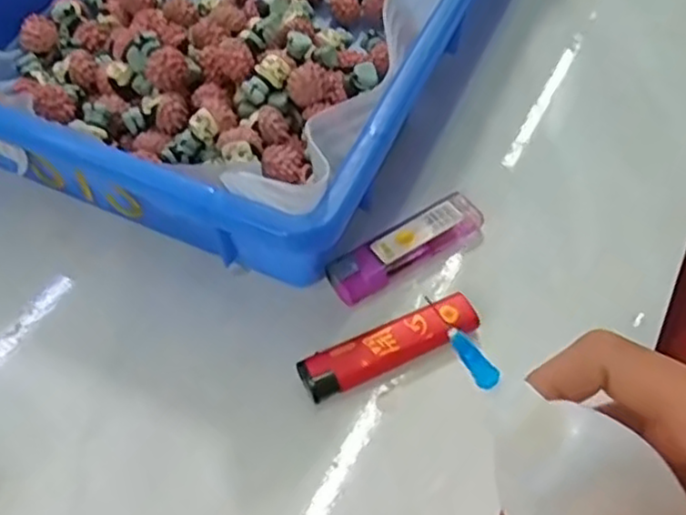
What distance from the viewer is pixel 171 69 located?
1.072 ft

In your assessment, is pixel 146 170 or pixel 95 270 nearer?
pixel 146 170

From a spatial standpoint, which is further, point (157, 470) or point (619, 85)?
point (619, 85)

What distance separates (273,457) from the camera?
0.274 metres

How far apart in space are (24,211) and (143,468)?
0.146 metres

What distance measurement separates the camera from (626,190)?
365mm

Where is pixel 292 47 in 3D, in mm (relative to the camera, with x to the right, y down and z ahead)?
(-25, -104, 350)

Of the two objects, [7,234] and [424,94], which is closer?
[7,234]

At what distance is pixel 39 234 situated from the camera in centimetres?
33.4

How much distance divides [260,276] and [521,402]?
0.531 ft

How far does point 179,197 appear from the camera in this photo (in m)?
0.275

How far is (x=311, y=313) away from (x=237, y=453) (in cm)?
6.8

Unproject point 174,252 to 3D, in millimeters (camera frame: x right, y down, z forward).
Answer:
(-77, -2, 322)

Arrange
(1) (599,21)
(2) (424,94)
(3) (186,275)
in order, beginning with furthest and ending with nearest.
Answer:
(1) (599,21), (2) (424,94), (3) (186,275)

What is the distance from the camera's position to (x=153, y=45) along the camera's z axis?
335mm

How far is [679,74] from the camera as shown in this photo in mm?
411

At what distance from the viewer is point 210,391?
0.289m

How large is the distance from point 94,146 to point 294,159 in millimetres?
86

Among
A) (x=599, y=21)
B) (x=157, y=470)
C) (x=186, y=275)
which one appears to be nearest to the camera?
(x=157, y=470)

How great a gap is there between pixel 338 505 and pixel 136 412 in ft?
0.295

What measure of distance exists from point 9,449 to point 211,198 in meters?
0.124

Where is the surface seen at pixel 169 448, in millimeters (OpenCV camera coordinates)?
(-68, 75, 276)

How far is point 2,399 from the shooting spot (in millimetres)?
283
